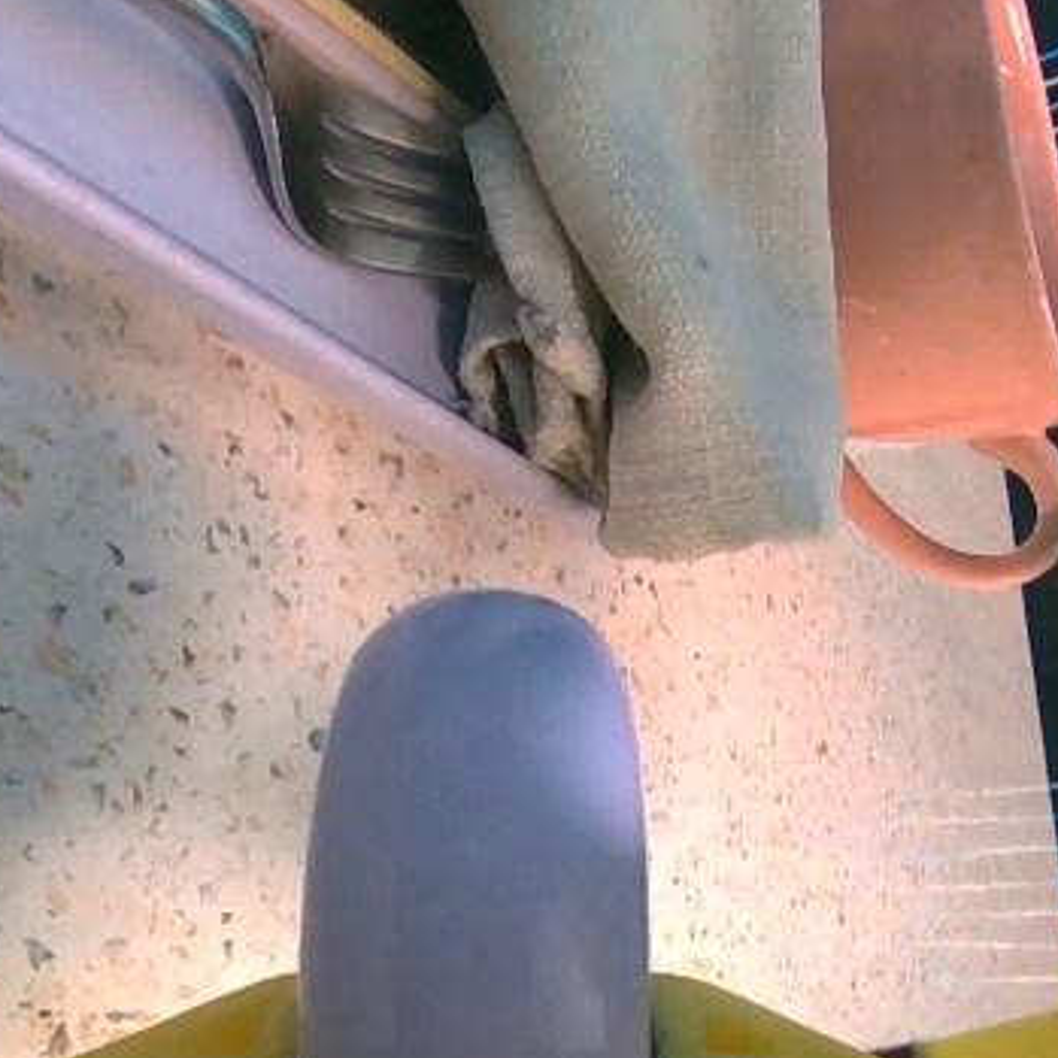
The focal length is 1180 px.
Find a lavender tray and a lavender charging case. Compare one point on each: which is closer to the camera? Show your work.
Lavender tray: at (43, 180), depth ≈ 10.6 cm
Lavender charging case: at (471, 895), depth ≈ 6.2 cm
Depths: 6.2 < 10.6
Closer: lavender charging case
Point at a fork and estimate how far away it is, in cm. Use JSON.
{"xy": [377, 180], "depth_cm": 15.8}
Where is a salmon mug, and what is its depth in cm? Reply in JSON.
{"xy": [950, 165], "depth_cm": 21.3}
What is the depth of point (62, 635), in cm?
11.7
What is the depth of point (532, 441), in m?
0.169
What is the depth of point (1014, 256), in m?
0.214
